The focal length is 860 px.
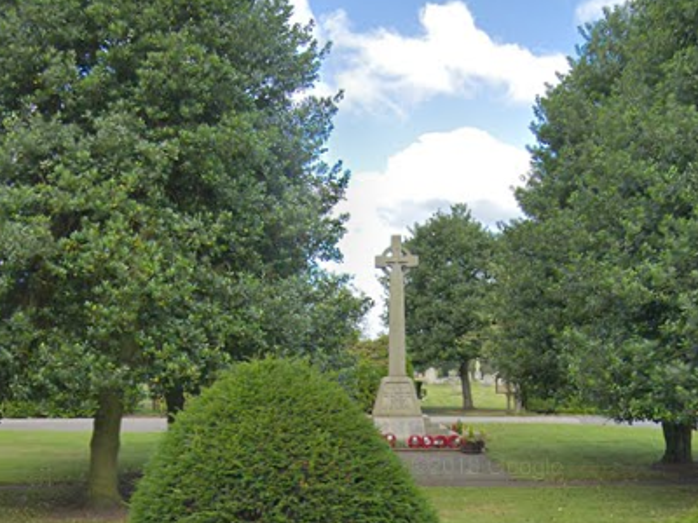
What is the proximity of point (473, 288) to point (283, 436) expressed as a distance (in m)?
40.0

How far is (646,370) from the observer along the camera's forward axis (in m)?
14.5

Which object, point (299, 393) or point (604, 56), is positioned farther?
point (604, 56)

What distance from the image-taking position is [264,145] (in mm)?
14304

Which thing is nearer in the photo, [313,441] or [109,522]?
[313,441]

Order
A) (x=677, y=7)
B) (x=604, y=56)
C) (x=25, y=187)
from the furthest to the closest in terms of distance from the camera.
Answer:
(x=604, y=56) → (x=677, y=7) → (x=25, y=187)

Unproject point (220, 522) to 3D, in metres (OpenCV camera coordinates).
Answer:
(-0.80, 1.63, 5.48)

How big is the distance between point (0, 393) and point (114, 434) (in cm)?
292

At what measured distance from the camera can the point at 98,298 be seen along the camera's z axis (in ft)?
42.8

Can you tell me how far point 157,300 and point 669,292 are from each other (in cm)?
829

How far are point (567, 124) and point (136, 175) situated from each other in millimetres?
14612

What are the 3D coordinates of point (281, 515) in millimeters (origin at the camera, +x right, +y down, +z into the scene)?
(-417, 1584, 5474)

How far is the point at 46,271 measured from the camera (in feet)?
44.0

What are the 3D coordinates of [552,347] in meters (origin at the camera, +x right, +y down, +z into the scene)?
(5.50, 2.32, 23.22)

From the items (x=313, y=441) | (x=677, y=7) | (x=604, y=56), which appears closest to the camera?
(x=313, y=441)

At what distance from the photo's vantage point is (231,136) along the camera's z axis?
13847 mm

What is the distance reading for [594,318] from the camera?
1664 cm

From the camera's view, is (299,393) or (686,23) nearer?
(299,393)

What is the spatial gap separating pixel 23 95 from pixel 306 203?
200 inches

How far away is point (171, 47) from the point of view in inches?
538

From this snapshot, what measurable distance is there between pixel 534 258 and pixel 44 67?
14.0 m

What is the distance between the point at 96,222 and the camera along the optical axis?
13.1m

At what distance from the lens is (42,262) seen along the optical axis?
13008 millimetres
